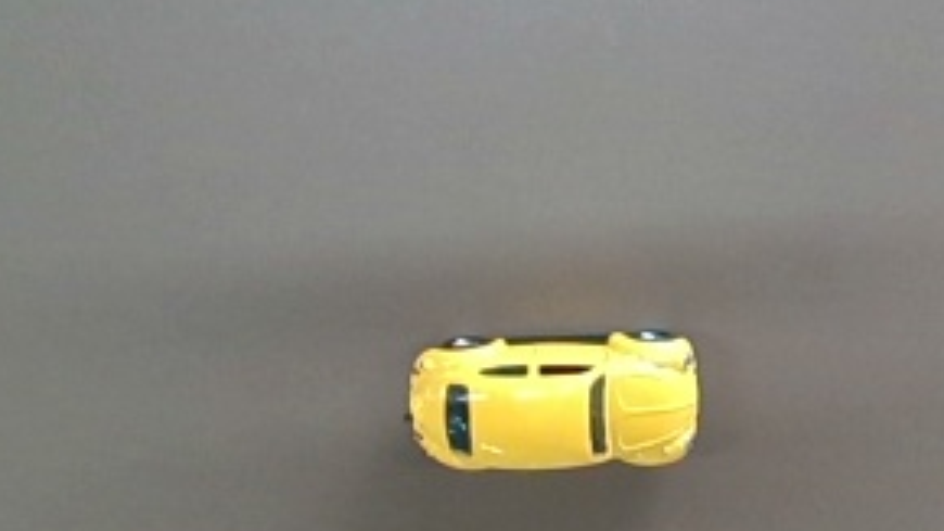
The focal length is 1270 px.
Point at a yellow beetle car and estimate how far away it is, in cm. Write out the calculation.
Position in the image: (555, 402)
Edges: (408, 406), (697, 395)
Size in pixels = sqrt((697 - 408)^2 + (406 - 395)^2) = 289 px
Real size ≈ 10.4 cm
Depth = focal length * real size / size in pixels = 1270 * 10.4 / 289 = 45.7 cm
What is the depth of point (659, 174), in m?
0.469
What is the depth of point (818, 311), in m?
0.477
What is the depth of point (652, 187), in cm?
47.0
